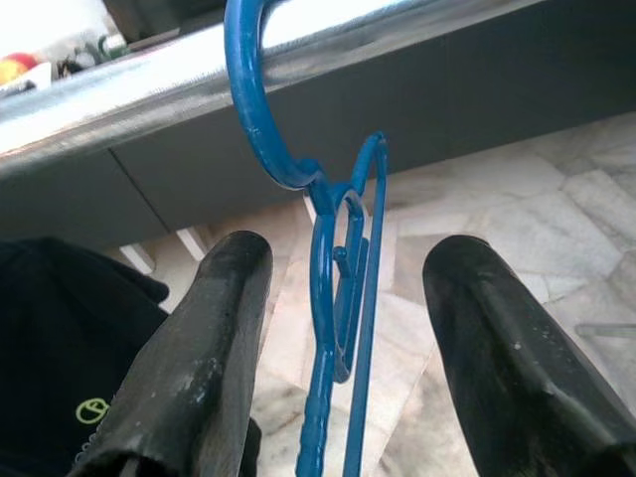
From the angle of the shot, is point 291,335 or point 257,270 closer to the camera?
point 257,270

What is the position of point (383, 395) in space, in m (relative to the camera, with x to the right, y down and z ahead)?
(0.137, 0.319, 0.821)

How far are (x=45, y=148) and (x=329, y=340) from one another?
0.102m

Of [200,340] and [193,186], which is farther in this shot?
[193,186]

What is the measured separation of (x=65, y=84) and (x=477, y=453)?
0.132 meters

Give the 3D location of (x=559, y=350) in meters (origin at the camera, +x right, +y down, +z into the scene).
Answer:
(0.038, 0.017, 0.061)

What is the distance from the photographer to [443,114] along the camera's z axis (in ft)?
2.769

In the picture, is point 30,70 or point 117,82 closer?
point 117,82

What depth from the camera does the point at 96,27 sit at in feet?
3.353

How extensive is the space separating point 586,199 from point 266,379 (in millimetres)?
926

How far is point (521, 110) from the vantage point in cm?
86.1

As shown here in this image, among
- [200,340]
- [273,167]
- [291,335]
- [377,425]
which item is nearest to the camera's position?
[200,340]

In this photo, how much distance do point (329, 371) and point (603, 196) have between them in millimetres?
1166

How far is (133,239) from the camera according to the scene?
1020 millimetres

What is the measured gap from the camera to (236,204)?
0.968 meters

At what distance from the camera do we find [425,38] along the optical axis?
4.10 inches

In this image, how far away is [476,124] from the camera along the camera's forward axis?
34.43 inches

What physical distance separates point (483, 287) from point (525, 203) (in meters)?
1.133

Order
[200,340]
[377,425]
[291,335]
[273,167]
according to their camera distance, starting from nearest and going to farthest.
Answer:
[200,340] < [273,167] < [377,425] < [291,335]

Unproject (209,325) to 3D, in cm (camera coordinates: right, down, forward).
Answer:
(-1.7, 1.3, 6.3)

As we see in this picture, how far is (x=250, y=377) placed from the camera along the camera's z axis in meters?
0.078

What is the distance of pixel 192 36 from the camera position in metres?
0.099

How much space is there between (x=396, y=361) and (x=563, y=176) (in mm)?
716
